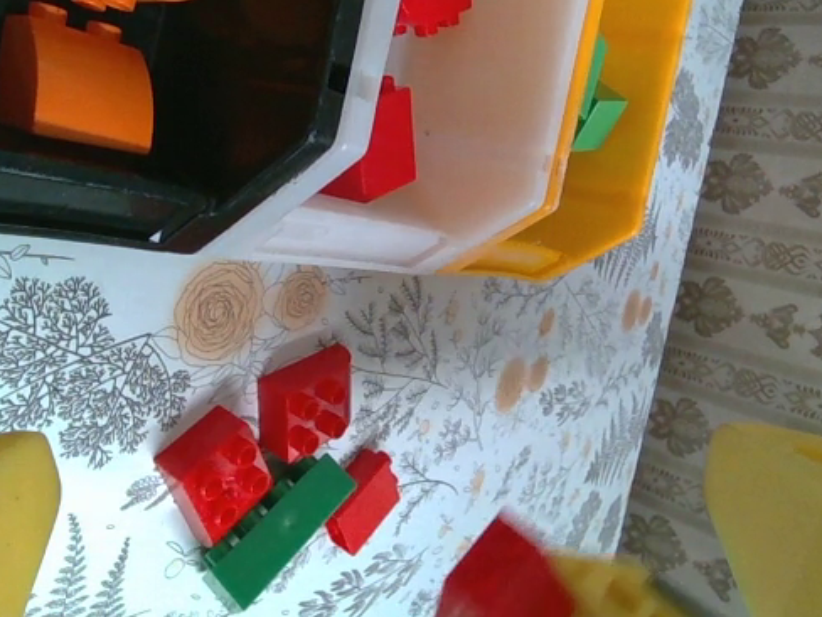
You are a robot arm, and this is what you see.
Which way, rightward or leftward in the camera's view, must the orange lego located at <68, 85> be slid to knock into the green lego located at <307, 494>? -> rightward
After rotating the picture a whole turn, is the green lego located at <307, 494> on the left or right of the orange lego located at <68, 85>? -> right
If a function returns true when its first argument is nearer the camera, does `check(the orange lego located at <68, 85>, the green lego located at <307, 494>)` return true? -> yes
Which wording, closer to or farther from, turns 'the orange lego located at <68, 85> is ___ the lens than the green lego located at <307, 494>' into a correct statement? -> closer to
